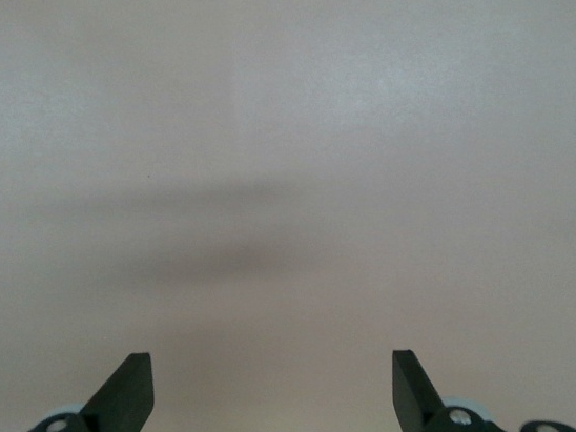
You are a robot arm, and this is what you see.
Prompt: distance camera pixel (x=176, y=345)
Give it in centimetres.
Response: 62.8 cm

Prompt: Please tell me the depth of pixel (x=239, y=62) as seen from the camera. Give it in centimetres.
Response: 53.9 cm

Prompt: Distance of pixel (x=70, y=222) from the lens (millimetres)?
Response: 597 mm

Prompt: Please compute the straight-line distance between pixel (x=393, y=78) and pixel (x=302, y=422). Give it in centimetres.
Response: 53.4 cm

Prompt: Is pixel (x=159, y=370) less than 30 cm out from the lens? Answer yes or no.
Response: No

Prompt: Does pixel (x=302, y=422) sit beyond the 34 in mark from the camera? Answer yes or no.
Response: No

